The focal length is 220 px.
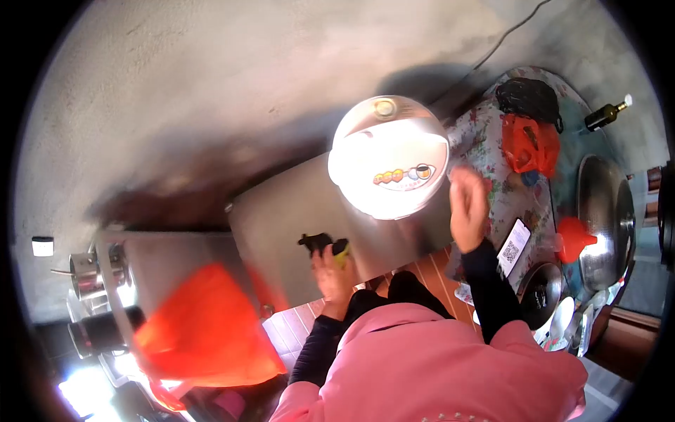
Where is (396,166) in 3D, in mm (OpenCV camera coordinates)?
(72, -72, 307)

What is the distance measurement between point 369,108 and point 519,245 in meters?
0.530

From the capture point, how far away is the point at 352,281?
1.420 ft

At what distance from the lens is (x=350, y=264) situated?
462 mm

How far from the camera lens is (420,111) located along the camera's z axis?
316 mm

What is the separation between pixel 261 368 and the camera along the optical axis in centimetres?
37.4

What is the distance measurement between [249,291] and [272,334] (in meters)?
0.959

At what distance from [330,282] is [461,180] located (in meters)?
0.310

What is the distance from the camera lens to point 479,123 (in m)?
0.549

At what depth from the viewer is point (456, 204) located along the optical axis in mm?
263

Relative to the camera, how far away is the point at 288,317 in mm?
1254

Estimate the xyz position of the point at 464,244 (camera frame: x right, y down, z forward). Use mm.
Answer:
(172, 43, 283)

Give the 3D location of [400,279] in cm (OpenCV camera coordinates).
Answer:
(23.6, 28.5, 91.8)

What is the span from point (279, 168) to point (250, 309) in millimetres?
361

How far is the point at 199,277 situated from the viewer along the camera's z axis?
401 mm

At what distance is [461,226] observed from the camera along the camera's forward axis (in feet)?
0.886
